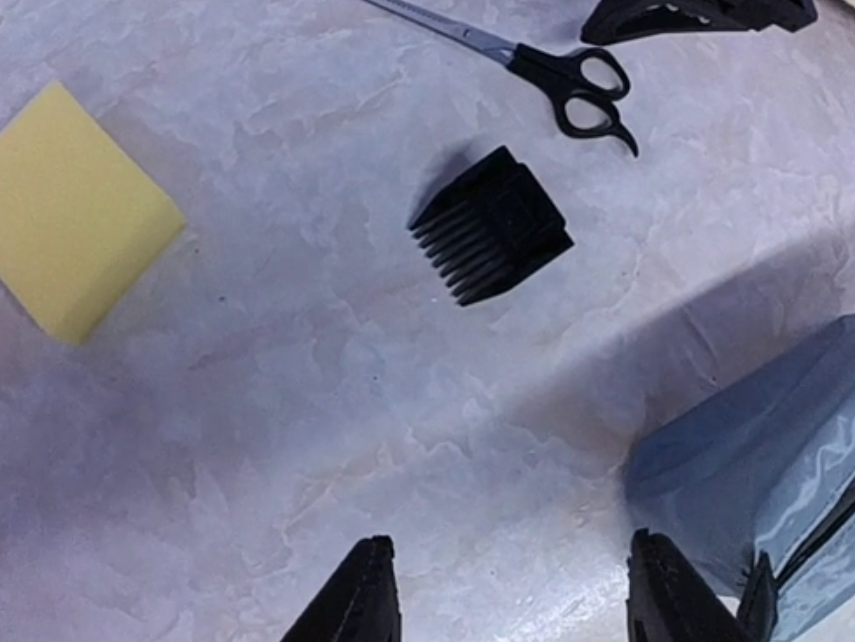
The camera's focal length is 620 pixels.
**Question:** Which way should you move, and how far in each direction, so you point directly at the scissors @ (560, 77)?
**Answer:** Right: 0.026 m; up: 0.038 m

**Question:** Which one's closer to my fingers, the yellow sponge @ (62, 214) or the long black comb @ (493, 226)?
**Answer:** The long black comb

**Question:** Please estimate how far the scissors @ (560, 77) lies ahead of the gripper tips along its pointing axis.
**Answer:** 0.236 m

